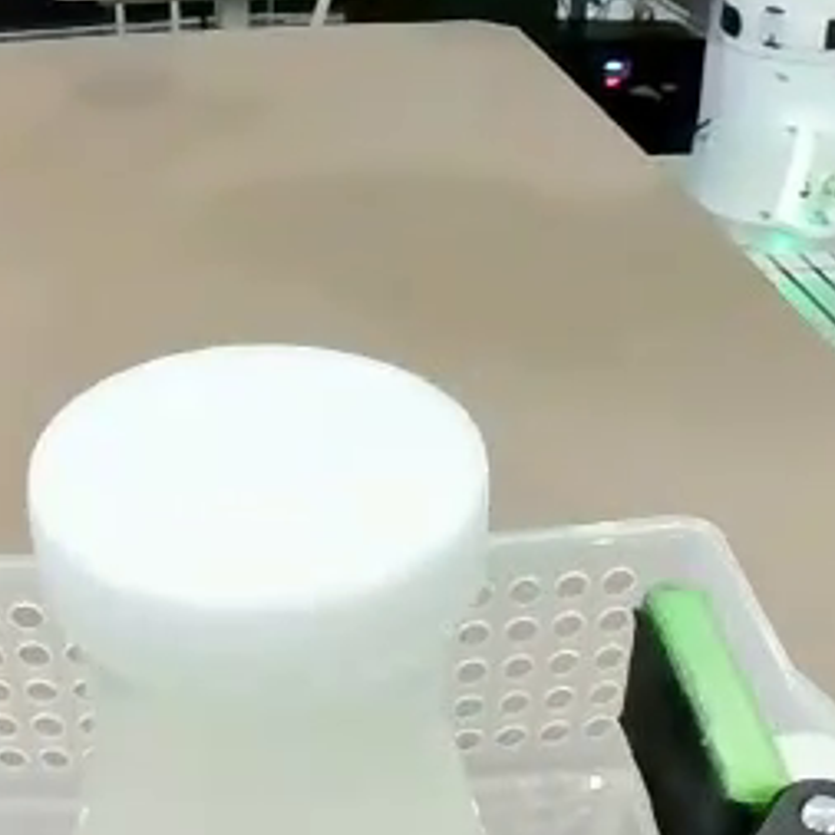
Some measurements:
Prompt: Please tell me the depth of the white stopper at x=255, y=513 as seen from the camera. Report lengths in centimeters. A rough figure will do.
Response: ~12 centimeters

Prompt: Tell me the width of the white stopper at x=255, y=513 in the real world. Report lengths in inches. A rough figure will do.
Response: ~2 inches

